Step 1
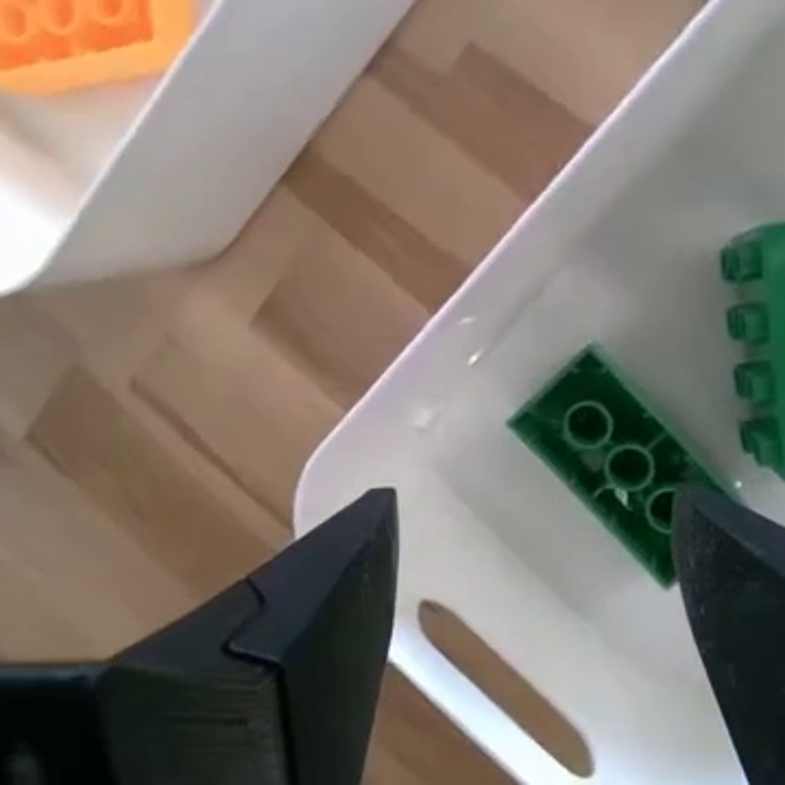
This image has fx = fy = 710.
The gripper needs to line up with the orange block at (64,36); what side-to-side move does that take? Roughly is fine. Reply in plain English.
It comes to 13 cm to the left.
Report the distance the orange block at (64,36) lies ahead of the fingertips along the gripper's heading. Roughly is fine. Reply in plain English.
The orange block at (64,36) is 13 cm ahead.
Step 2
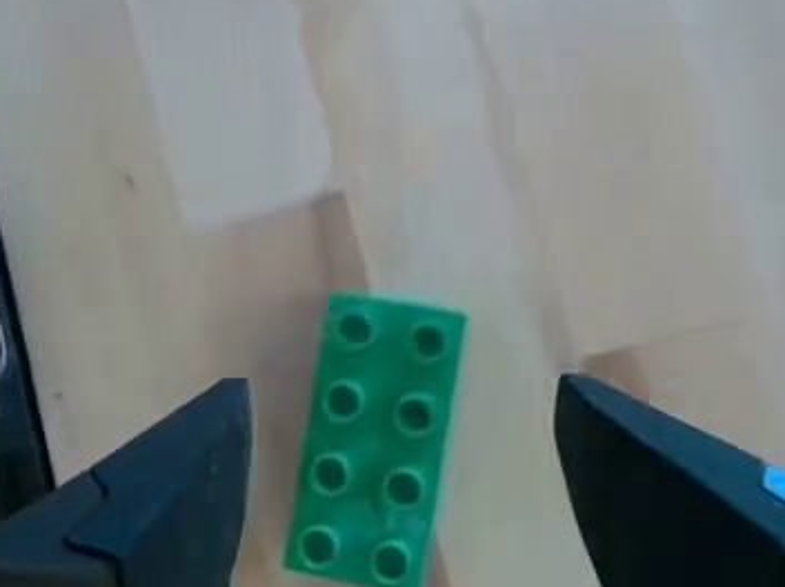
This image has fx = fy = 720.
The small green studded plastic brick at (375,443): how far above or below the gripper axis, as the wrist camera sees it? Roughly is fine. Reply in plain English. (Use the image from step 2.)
Estimate: 3 cm down.
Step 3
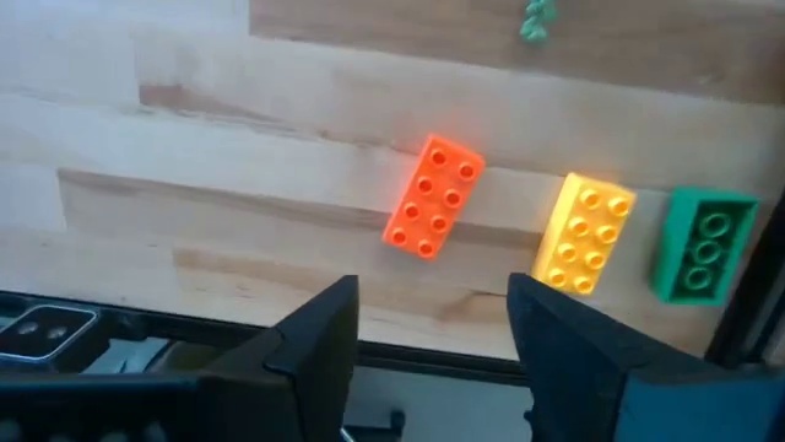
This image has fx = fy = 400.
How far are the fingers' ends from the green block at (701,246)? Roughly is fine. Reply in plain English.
Roughly 19 cm.
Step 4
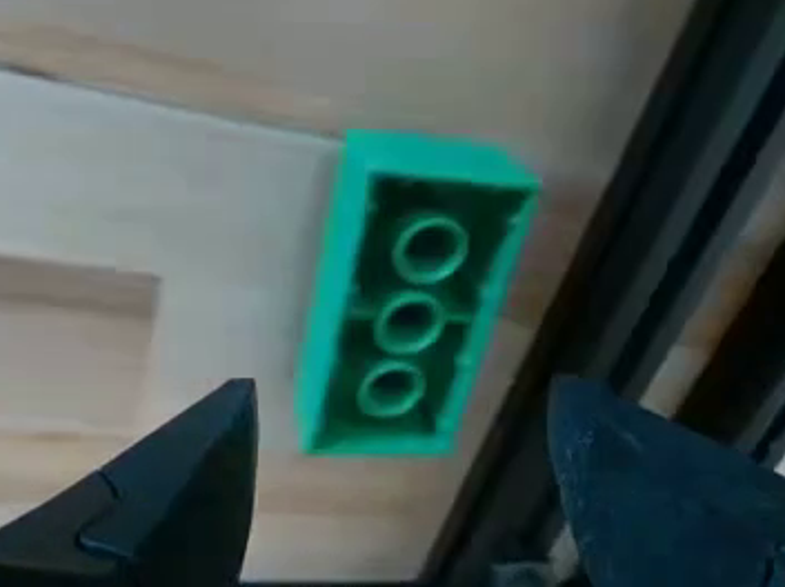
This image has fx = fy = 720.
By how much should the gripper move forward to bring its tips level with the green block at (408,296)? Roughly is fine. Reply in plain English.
3 cm from the fingertips.
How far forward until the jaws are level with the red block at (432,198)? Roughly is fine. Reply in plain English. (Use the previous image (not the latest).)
Around 11 cm forward.
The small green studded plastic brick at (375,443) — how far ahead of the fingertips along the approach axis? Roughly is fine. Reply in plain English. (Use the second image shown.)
Something like 4 cm.
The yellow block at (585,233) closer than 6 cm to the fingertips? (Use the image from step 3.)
no
